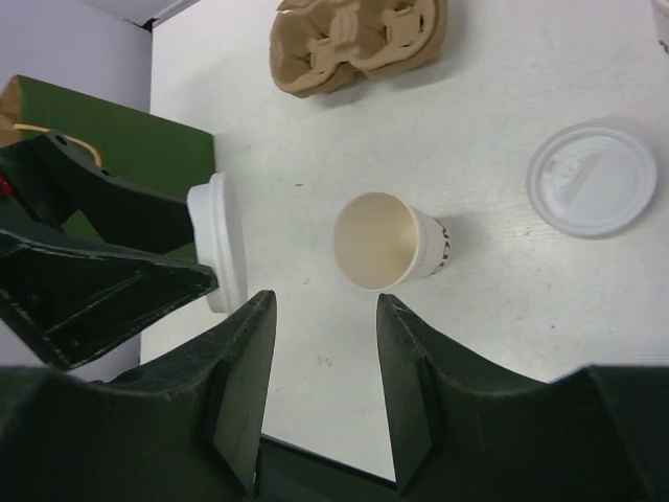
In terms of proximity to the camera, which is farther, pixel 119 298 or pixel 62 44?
pixel 62 44

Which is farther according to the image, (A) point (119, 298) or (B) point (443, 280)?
(B) point (443, 280)

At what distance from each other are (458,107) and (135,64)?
715 millimetres

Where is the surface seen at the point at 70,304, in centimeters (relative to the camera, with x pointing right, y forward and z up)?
(-12.5, 19.5, -2.6)

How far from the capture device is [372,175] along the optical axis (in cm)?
48.7

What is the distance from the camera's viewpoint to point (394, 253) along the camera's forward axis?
0.446 metres

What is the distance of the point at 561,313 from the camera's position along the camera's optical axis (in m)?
0.361

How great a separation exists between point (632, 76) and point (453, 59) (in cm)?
16.5

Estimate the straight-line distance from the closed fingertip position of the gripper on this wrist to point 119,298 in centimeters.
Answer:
11.4

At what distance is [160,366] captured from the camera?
8.0 centimetres

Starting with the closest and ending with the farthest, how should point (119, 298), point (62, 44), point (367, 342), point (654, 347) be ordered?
point (119, 298), point (654, 347), point (367, 342), point (62, 44)

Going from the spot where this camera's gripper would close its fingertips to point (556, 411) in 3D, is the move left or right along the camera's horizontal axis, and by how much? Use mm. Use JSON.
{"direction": "right", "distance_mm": 24}

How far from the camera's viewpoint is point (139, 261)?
0.197 m

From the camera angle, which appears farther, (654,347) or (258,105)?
(258,105)

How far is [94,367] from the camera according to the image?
76.5 cm

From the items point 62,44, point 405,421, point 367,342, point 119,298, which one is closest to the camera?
point 405,421

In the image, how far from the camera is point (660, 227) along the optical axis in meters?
0.323

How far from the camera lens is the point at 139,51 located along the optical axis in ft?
2.773

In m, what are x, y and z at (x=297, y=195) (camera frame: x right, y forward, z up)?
(-0.047, 0.558, 0.074)

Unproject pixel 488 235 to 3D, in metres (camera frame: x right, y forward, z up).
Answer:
(0.153, 0.403, 0.013)

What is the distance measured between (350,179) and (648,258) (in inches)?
12.10

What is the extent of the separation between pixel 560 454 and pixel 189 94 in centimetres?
79.4

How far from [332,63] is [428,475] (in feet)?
1.470

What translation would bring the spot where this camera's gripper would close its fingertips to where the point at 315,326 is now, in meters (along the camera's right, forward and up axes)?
(-0.019, 0.379, -0.080)

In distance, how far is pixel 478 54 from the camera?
41.7cm

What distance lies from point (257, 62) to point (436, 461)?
0.649m

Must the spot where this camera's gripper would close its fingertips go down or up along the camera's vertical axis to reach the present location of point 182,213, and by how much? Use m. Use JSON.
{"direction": "up", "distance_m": 0.043}
